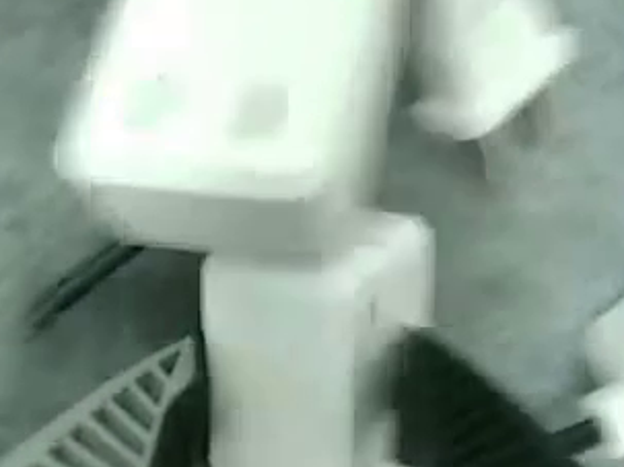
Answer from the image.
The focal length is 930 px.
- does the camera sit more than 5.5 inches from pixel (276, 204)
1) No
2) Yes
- 1
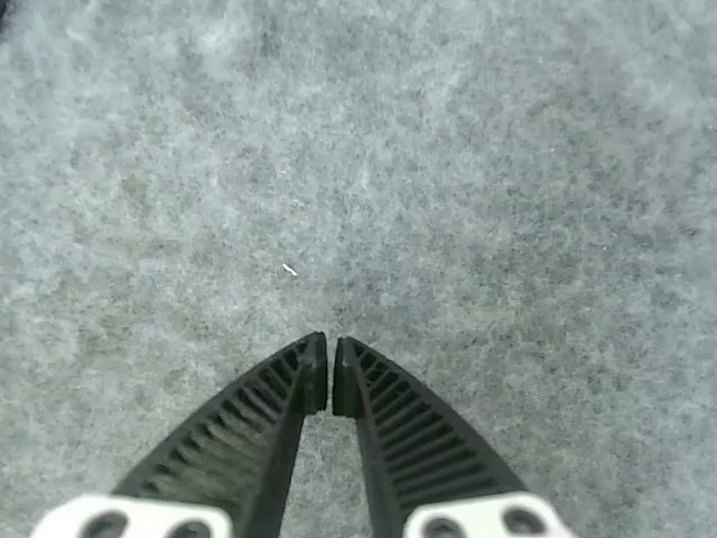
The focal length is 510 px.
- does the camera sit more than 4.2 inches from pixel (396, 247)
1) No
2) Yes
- 2
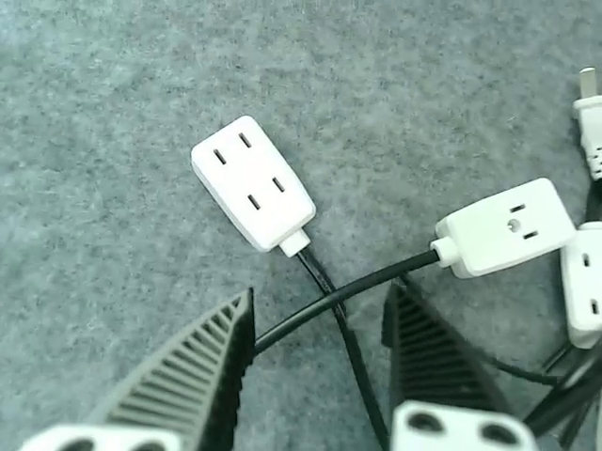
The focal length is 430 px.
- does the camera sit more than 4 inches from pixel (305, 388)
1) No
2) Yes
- 2
